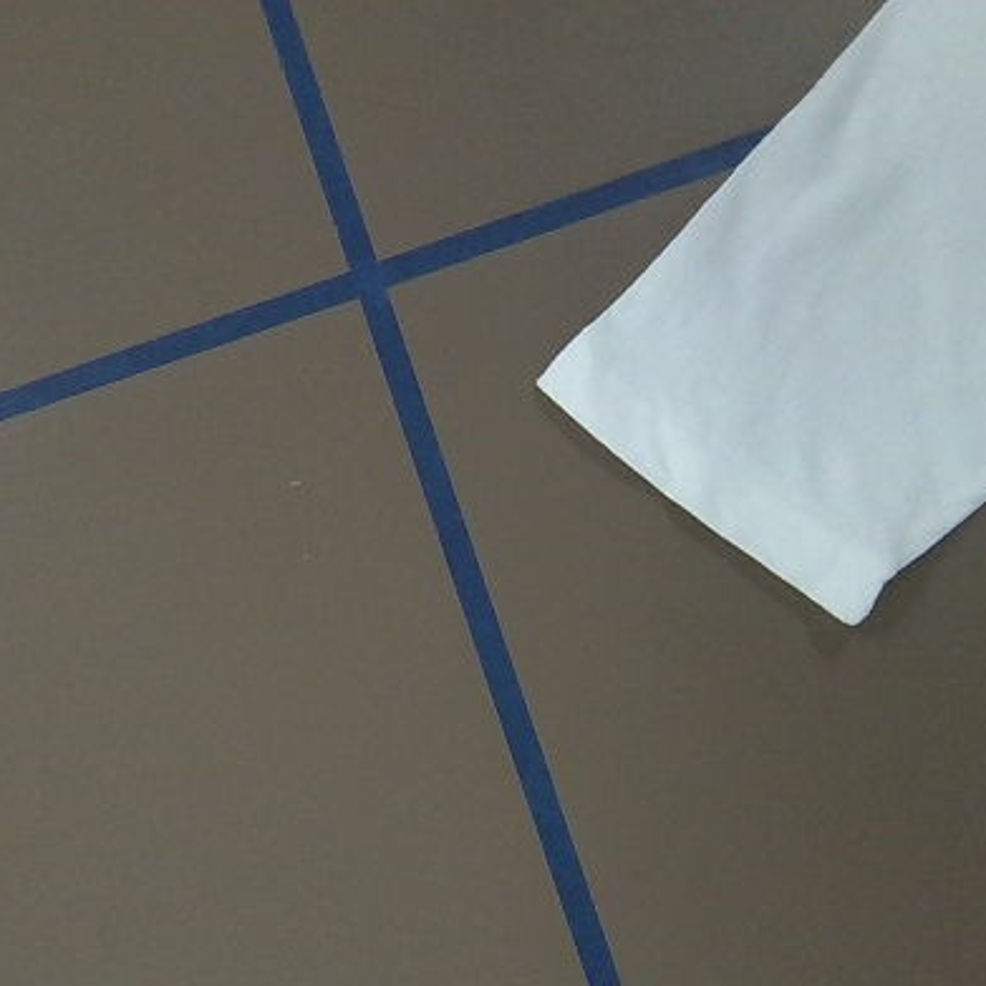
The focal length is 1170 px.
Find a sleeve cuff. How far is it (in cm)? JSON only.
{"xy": [818, 553], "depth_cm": 38.5}
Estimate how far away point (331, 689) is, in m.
0.392
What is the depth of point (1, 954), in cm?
39.2
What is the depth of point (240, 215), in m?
0.409
